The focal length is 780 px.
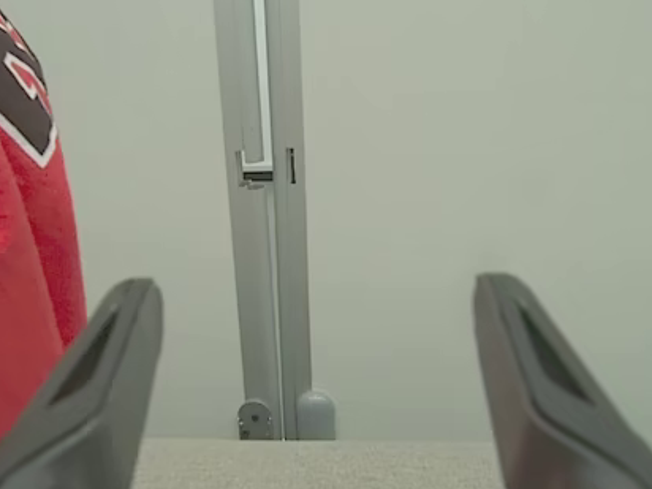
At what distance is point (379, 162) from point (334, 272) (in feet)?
0.32

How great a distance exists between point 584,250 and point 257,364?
0.28 m

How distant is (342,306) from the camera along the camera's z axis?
2.087 ft

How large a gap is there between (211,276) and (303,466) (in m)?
0.23

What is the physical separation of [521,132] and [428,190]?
0.267 feet

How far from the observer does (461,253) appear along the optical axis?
615 mm

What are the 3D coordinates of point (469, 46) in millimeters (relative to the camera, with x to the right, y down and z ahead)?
(106, -146, 581)

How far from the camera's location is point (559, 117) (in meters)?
0.58

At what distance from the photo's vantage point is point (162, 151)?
624 mm

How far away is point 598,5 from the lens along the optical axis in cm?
56.4

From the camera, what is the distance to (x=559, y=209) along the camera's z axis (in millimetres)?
598

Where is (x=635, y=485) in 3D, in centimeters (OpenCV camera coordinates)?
(3.0, 2.3, 7.7)

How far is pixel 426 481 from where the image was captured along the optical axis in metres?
0.43

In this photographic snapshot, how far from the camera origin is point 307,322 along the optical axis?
643 mm

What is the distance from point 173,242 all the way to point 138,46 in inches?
6.31

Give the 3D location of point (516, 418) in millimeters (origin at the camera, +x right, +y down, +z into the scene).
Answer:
(22, 20, 91)

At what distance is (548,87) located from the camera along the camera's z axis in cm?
58.1
